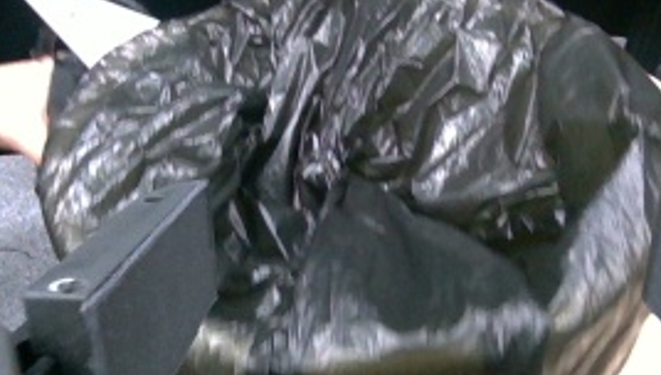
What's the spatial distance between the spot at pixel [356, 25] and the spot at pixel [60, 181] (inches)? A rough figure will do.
5 inches

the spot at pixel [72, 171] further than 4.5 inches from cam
yes

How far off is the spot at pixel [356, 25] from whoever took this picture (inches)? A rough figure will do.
10 inches

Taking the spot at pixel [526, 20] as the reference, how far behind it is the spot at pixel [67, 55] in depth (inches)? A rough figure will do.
4 inches

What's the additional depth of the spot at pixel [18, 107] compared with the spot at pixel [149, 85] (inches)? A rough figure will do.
6 inches

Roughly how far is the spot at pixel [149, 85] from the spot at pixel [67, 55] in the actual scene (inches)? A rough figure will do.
6 inches

